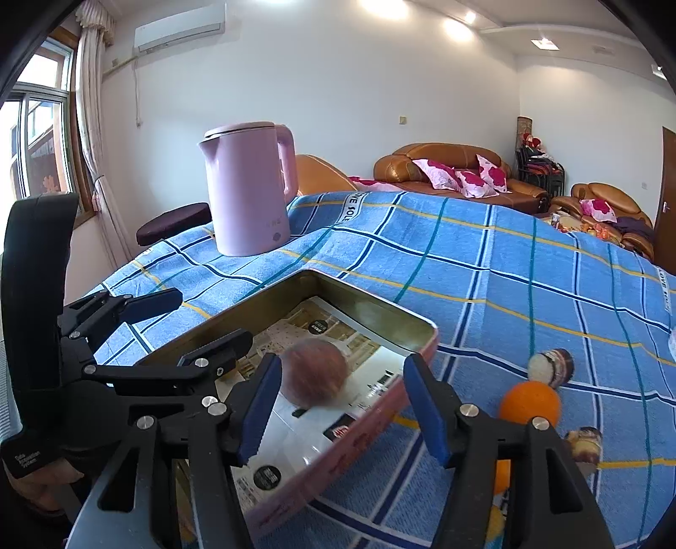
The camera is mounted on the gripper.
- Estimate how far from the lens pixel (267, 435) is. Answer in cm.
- The depth is 16 centimeters.
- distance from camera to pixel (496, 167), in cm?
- I'd say 242 centimeters.
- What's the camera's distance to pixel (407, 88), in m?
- About 2.07 meters from the camera.
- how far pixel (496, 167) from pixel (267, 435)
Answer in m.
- Roughly 3.34 meters.
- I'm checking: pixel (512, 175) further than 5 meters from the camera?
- No
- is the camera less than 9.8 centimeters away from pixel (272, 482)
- No
